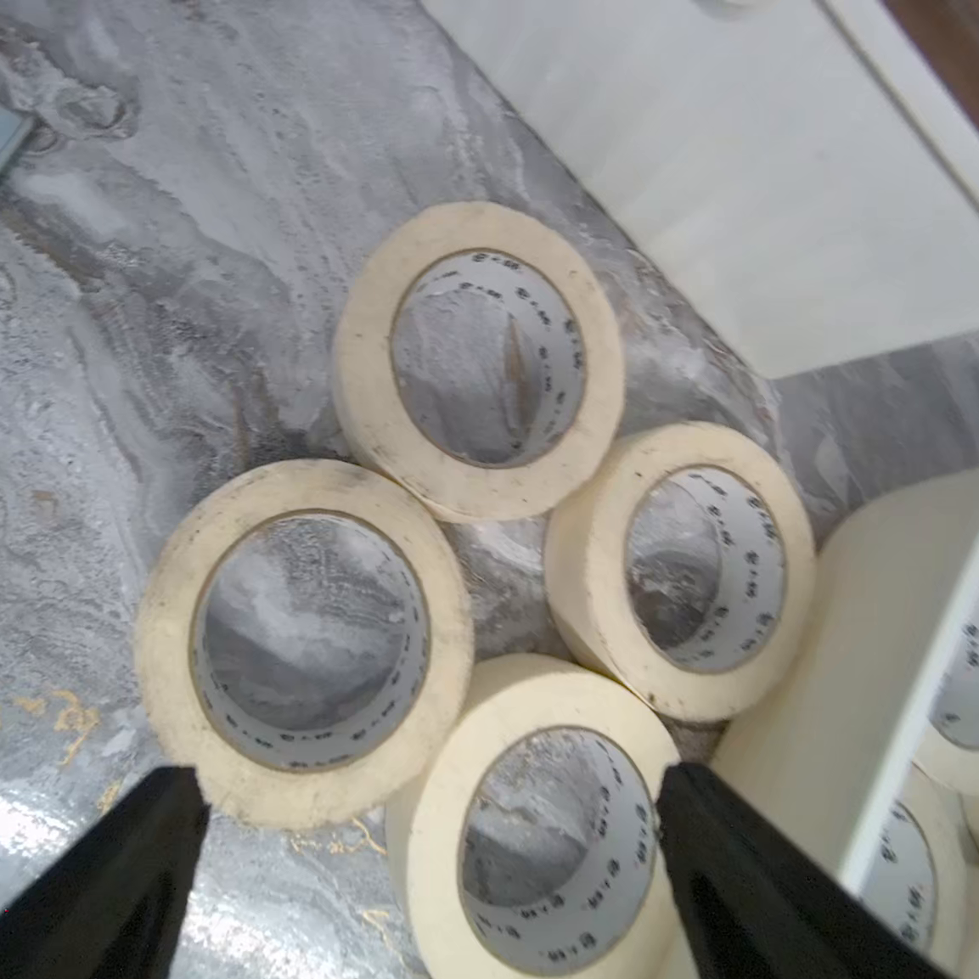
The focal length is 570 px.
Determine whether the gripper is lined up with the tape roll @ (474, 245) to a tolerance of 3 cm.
Nope.

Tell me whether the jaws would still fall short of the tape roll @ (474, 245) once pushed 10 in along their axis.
Nope.

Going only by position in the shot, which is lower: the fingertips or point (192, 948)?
Point (192, 948).

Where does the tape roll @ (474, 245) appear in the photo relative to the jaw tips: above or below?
Above.

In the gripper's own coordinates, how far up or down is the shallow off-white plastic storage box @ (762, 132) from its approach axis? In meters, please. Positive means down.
-0.099

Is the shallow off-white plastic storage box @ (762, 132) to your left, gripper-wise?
Nope.

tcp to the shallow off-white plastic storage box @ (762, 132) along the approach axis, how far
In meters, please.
0.160

